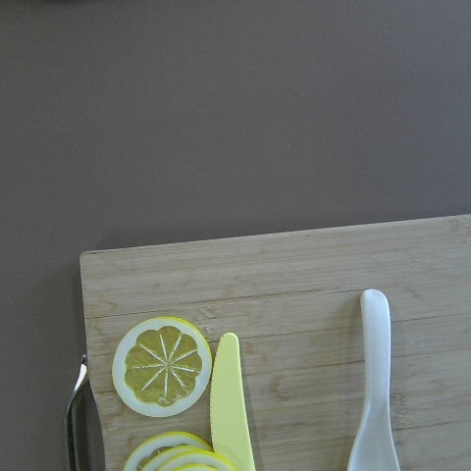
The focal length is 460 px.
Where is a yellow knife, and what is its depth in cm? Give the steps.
Position in the image: (229, 416)
Endpoints: (210, 405), (243, 401)
Span in the image = sqrt((243 - 210)**2 + (405 - 401)**2) = 33 px
Actual span ~ 2.0 cm
Depth = focal length * actual span / span in the image = 460 * 2.0 / 33 = 27.9 cm
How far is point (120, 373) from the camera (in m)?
0.273
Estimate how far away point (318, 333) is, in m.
0.291
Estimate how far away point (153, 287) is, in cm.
28.3
